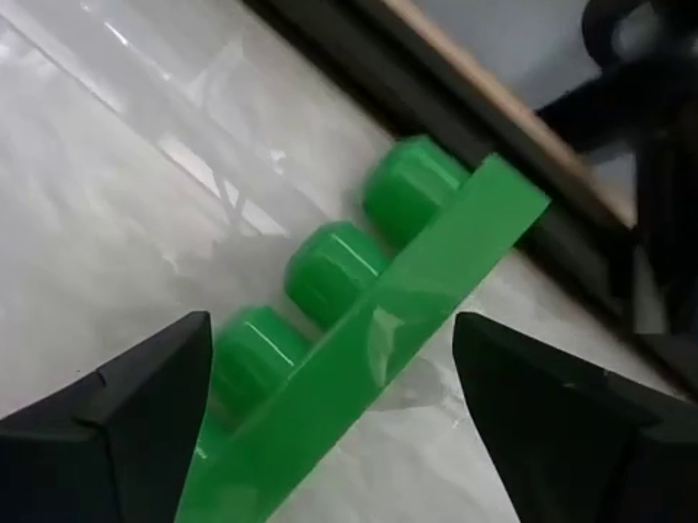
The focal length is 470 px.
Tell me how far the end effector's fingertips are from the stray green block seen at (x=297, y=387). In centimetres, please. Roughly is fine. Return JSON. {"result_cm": 2}
